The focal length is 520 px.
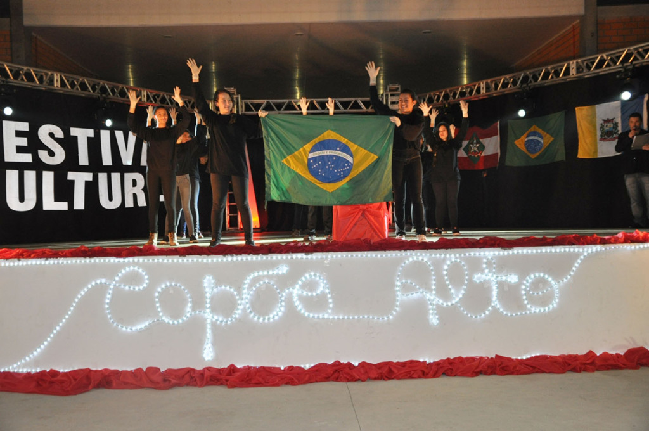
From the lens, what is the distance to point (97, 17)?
9539mm

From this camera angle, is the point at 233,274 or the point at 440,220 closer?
the point at 233,274

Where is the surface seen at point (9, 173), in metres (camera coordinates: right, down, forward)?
(-4.96, -0.65, 8.15)

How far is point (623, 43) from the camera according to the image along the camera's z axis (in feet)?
32.7

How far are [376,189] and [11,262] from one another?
3029 millimetres

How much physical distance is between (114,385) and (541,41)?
439 inches

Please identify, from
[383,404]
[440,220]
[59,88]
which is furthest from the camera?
[59,88]

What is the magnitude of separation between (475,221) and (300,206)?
5.38 meters

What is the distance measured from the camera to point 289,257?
332cm

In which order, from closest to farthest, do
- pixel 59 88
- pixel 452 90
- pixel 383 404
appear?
pixel 383 404
pixel 59 88
pixel 452 90

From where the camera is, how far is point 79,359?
3.20 meters

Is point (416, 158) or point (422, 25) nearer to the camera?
point (416, 158)

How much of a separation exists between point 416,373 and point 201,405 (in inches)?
49.3

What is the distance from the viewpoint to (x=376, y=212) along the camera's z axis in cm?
561

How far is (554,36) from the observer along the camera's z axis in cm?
1080

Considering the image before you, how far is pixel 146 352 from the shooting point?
3203mm

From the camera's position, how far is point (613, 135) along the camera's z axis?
29.0 ft

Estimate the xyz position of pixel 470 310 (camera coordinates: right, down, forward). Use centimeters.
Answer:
(95, 62, 336)

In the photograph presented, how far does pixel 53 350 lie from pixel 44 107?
6744 mm

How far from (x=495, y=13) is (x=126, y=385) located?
9227 mm

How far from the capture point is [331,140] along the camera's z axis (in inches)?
188

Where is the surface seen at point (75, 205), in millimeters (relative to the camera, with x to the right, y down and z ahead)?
(-4309, -181, 8938)

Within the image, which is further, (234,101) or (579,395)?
(234,101)
